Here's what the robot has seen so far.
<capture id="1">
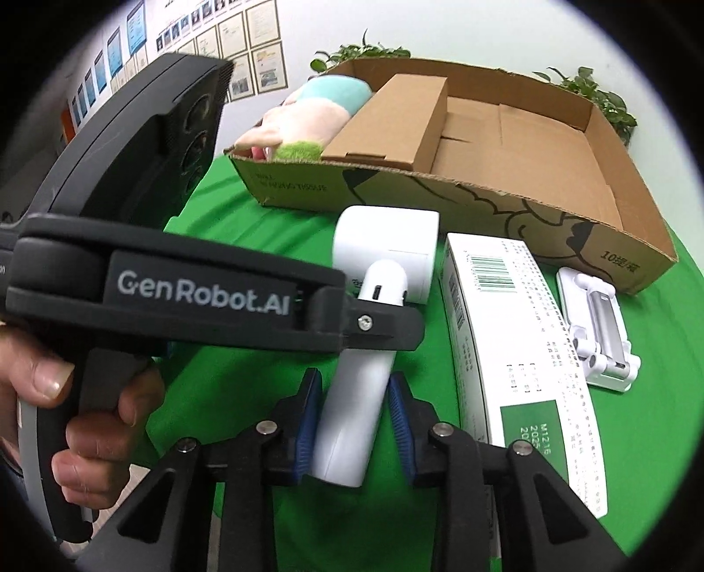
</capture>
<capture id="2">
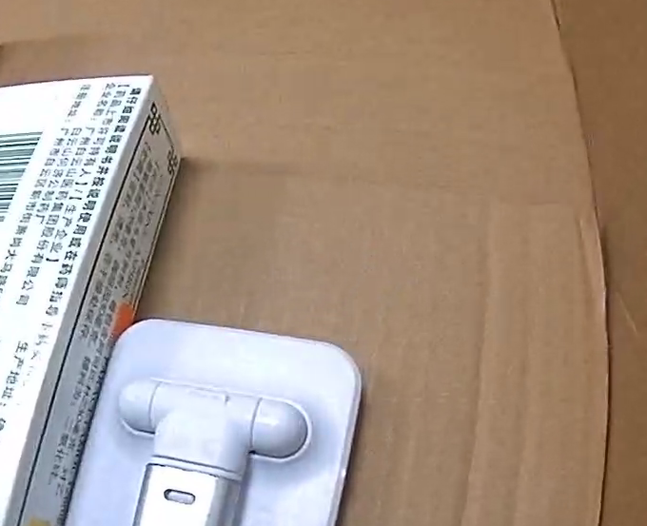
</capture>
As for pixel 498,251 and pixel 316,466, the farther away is pixel 498,251.
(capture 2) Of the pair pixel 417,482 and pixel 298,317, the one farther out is pixel 298,317.
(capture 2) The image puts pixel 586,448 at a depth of 13.9cm.
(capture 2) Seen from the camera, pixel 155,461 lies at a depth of 11.6cm.
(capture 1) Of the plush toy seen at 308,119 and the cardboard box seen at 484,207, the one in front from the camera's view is the cardboard box.
